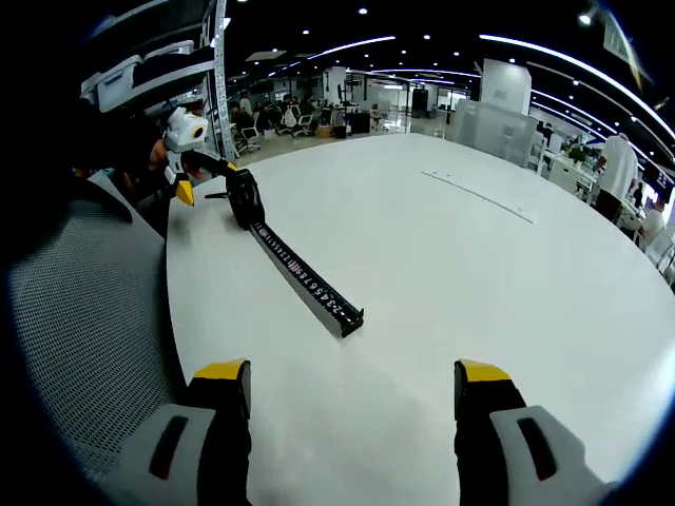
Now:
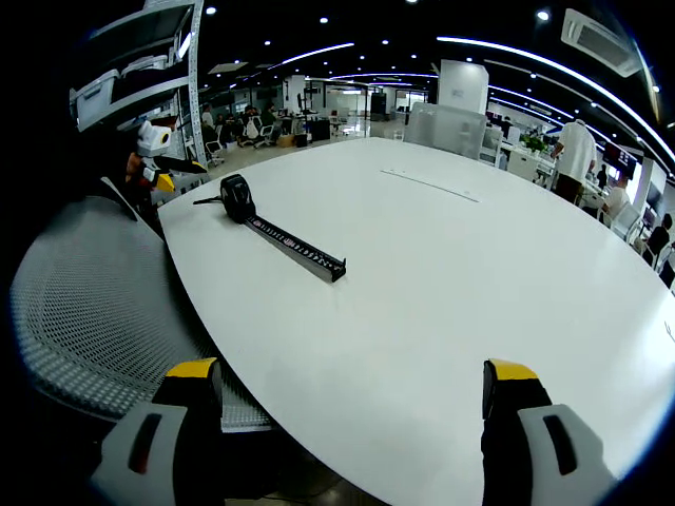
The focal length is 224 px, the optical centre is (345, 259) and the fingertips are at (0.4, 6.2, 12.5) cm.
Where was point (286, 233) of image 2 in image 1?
[292, 252]
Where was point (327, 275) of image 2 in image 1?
[337, 328]
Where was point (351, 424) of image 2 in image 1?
out of view
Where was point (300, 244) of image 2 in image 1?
[307, 271]
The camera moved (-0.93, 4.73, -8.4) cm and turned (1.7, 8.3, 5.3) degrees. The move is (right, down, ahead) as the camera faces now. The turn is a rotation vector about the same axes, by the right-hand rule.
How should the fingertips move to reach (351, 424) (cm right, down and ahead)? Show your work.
In image 1: out of view, so can't triangulate
Estimated depth ≈ 14.6 cm
Right of the camera ≈ 0.5 cm
Down from the camera ≈ 13.4 cm
Offset = (right, down, depth) − fingertips = (0.5, 13.4, 14.6) − (0.4, 6.2, 12.5) = (0.1, 7.2, 2.1) cm
If I closed now, would that point be between the fingertips? no
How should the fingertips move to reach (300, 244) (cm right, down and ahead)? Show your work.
In image 1: (307, 271)
Lens distortion: small
With the camera's turn undone = (307, 271) rotated by (-1.7, -8.3, -5.3) degrees = (274, 283)
Shift in y = 283 − 244 = 39 px
Pixels from centre = 283 − 259 = 24 px
Depth = (focal length × move down − pixels from centre × move ahead) / shift = (224 × 4.73 − 24 × (-8.4)) / 39 = (1059.52 − (-201.6)) / 39 = 1261.12 / 39 = 32.3 cm
Right of the camera ≈ -6.7 cm
Down from the camera ≈ -2.2 cm
Offset = (right, down, depth) − fingertips = (-6.7, -2.2, 32.3) − (0.4, 6.2, 12.5) = (-7.1, -8.4, 19.8) cm
If I closed now, would that point be between the fingertips? no
